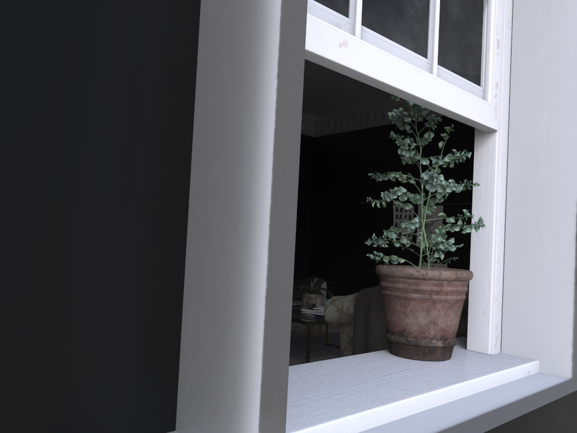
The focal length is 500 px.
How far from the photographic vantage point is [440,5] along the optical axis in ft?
5.95

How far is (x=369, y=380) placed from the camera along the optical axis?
1551 millimetres

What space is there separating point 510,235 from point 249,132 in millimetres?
1553

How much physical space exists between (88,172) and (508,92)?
1.85m

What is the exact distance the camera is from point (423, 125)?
324 inches

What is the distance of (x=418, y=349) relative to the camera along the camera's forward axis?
1.86 m

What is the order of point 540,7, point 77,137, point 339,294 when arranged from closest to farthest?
point 77,137 < point 540,7 < point 339,294

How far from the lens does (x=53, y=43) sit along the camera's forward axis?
0.89m

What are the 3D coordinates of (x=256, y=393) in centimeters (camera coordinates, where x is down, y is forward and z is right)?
(29, 87, -6)

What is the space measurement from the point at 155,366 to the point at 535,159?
173cm

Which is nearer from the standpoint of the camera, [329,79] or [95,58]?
[95,58]

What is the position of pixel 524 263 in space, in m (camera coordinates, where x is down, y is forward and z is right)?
(0.15, 2.05, 0.97)

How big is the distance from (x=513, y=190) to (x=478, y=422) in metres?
1.10

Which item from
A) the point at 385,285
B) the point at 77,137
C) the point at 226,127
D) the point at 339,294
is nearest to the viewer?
the point at 77,137

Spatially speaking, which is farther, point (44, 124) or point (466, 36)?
point (466, 36)

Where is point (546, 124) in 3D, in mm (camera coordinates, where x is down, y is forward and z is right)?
(-411, 2022, 1043)

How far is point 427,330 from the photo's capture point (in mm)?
1845

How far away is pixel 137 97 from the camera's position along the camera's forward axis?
39.3 inches

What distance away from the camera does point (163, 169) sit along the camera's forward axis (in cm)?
104

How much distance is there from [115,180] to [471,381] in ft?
4.19

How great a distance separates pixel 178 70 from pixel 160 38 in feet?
0.24

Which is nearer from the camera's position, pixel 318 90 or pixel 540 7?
pixel 540 7

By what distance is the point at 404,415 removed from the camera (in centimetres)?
136
